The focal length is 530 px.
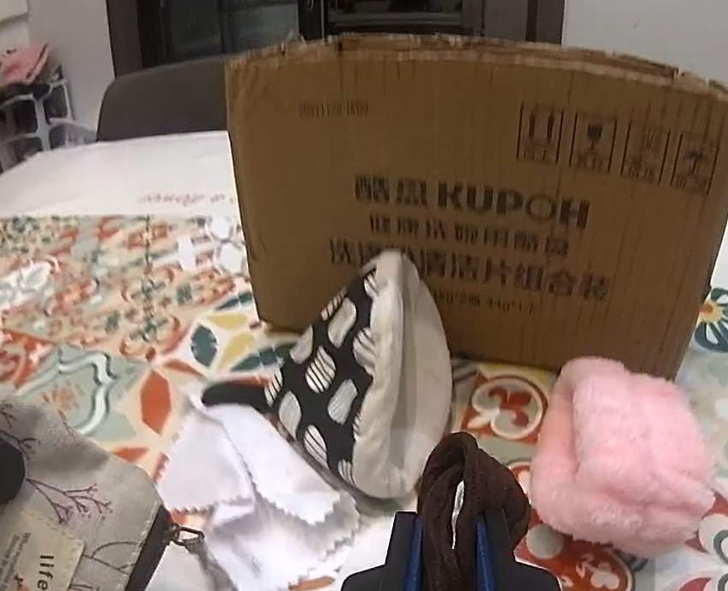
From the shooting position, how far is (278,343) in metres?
0.300

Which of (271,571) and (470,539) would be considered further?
(271,571)

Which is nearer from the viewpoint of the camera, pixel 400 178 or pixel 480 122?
pixel 480 122

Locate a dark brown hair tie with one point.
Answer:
[461,484]

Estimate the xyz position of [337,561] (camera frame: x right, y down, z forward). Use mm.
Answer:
(-12, 98, 180)

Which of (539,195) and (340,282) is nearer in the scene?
(539,195)

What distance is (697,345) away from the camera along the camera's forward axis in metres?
0.270

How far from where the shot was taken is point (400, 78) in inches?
8.08

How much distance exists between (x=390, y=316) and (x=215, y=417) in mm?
98

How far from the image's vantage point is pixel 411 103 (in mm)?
209

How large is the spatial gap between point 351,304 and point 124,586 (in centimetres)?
13.9

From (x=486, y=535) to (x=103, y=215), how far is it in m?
0.552

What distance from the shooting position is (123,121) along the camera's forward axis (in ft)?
2.858

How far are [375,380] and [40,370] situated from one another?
0.248m

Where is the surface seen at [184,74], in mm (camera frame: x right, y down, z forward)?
(-316, -387, 822)

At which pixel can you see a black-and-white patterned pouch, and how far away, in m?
(354,381), 0.205 m

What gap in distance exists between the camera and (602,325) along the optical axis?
23.0cm

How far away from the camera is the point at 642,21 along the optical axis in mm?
1107

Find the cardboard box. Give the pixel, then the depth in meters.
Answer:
[482, 201], 0.221 meters

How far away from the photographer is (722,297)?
1.027 feet
